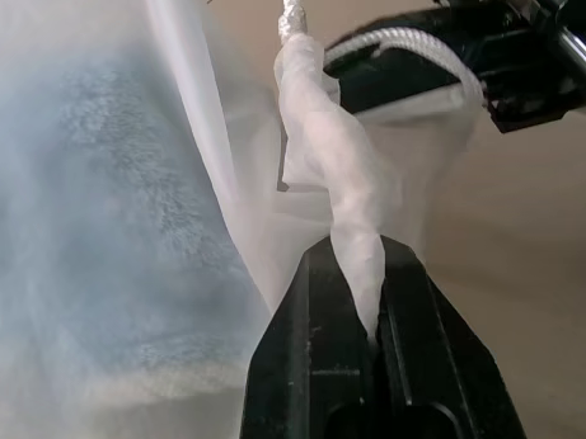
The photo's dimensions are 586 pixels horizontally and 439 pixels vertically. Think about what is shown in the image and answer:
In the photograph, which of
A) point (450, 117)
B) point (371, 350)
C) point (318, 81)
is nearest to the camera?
point (371, 350)

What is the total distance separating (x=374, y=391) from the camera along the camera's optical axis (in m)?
0.063

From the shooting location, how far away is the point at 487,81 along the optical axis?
0.150 m

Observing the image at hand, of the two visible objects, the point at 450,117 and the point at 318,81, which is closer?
the point at 318,81

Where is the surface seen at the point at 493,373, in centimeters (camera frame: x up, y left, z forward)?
(-1.9, -2.5, 6.1)

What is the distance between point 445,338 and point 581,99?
132mm

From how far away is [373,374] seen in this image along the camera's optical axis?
0.064m

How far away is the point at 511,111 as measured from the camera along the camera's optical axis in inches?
6.25

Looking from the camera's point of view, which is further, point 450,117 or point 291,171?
point 450,117

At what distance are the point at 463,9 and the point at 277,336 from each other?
132 mm

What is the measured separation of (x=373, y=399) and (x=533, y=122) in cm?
13.7

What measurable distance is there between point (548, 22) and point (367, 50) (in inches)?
2.01

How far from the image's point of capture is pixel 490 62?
14.7 cm

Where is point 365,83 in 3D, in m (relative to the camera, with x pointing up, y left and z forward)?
(0.040, -0.021, 0.146)

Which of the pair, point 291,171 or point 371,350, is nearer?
point 371,350

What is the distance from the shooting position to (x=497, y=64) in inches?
5.82

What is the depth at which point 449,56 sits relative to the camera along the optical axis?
0.465 ft

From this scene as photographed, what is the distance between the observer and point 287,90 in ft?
0.340

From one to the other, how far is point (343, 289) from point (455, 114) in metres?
0.101

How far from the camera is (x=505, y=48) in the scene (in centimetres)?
14.7

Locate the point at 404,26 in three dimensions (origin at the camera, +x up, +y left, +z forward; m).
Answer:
(0.057, -0.033, 0.146)

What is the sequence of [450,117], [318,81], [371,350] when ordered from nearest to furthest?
[371,350], [318,81], [450,117]
